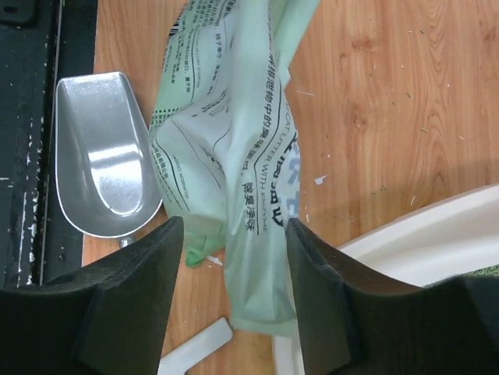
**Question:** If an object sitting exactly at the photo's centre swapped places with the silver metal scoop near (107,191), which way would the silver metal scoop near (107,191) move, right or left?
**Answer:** right

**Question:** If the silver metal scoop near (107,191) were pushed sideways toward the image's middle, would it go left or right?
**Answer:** right

